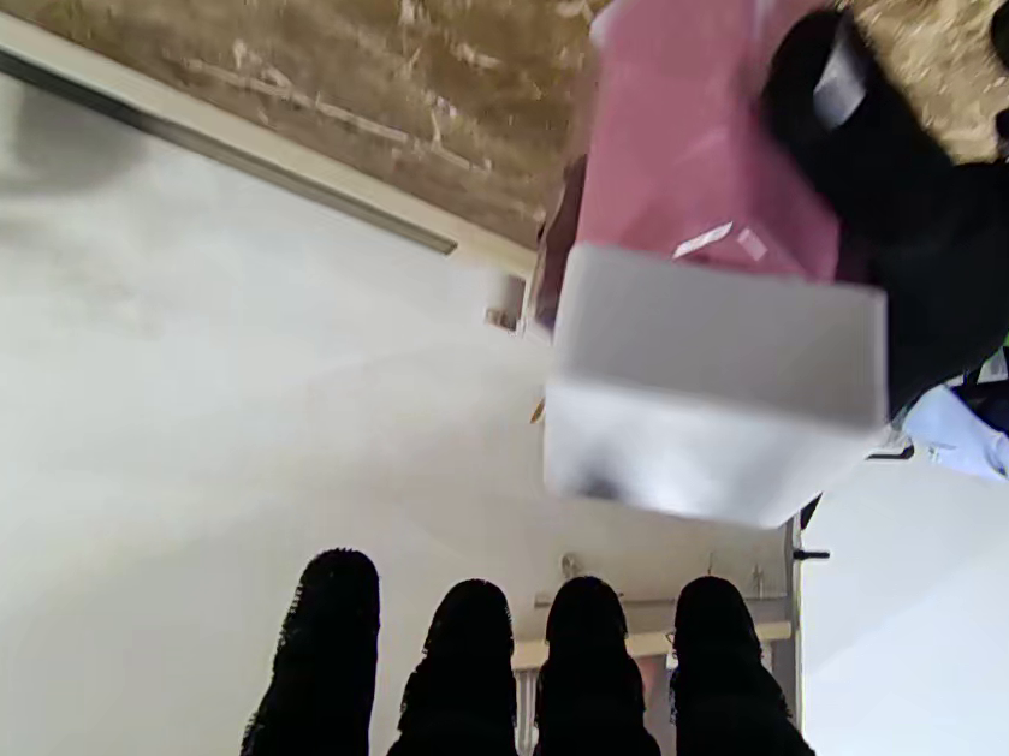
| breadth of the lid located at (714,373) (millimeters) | 55 |
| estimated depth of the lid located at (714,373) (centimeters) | 11 |
